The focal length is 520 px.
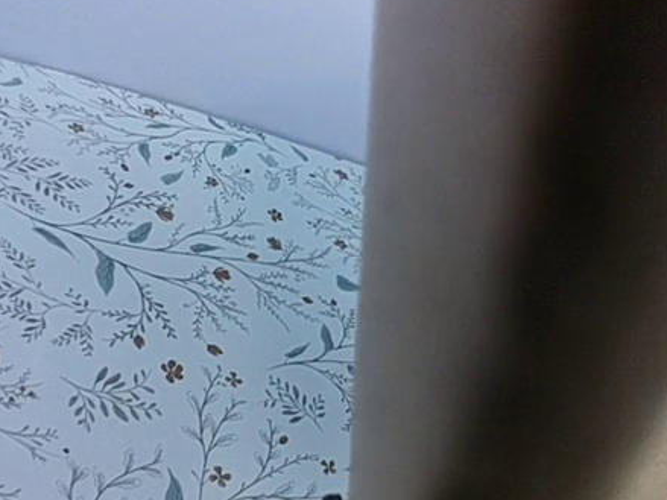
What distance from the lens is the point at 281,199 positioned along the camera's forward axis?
52.9 cm

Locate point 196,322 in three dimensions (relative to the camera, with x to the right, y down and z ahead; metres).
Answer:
(-0.102, 0.054, 0.377)

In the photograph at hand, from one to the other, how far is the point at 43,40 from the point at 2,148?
5.89 inches

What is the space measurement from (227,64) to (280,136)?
117 mm

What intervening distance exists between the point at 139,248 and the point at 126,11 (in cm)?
24.8

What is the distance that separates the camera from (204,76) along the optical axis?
53.2cm

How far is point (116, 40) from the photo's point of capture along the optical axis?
1.554 feet

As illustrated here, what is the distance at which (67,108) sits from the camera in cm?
44.9

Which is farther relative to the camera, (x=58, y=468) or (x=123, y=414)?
(x=123, y=414)

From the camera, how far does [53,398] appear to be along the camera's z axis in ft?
0.917

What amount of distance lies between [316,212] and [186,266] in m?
0.182

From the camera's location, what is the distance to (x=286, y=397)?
374 millimetres

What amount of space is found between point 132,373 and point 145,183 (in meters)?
0.189

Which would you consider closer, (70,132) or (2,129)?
(2,129)

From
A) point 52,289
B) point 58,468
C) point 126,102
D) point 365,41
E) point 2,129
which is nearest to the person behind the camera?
point 58,468

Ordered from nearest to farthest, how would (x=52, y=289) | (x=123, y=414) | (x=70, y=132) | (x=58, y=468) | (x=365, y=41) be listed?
(x=58, y=468), (x=123, y=414), (x=52, y=289), (x=70, y=132), (x=365, y=41)

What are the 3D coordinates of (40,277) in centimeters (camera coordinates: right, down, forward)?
(-20.7, 1.9, 32.6)

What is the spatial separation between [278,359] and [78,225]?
0.623 ft

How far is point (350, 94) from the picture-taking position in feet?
1.931

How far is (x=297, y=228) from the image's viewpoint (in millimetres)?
512

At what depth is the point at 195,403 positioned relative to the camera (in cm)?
33.1

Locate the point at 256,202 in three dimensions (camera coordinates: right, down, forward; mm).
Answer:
(-76, -46, 505)

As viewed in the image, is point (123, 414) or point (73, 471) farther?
point (123, 414)
